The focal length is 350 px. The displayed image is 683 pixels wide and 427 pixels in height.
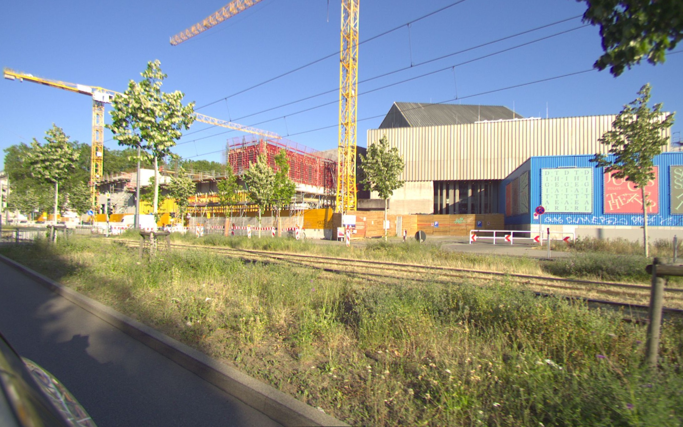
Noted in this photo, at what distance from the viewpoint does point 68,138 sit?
16.0 metres

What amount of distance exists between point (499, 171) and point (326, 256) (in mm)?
46411

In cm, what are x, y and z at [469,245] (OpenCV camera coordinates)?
(1064, 259, 2833)

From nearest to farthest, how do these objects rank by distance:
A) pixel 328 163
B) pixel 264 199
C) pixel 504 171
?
1. pixel 264 199
2. pixel 504 171
3. pixel 328 163

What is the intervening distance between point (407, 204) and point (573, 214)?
26.8m

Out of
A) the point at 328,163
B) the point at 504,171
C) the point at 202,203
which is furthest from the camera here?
the point at 328,163

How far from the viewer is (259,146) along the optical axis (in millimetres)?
45725

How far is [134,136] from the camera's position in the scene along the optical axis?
29.4 ft

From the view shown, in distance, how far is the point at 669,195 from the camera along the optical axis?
32.3 meters

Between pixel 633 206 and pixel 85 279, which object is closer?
pixel 85 279

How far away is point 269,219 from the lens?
3686cm

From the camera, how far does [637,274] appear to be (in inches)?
382

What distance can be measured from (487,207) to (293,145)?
34196 mm

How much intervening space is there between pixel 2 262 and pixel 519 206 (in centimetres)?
4355

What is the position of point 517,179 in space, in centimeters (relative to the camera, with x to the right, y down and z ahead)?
(2154, -383, 4220)

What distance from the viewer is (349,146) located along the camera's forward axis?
180 ft

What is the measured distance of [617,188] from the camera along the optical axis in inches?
1315

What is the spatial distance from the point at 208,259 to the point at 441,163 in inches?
2085

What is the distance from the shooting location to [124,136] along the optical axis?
8736 mm

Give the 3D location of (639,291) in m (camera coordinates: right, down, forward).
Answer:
(7.31, 1.87, 8.57)

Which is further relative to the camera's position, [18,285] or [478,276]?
[478,276]

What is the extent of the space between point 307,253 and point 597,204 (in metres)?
31.0

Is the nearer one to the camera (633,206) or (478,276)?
(478,276)
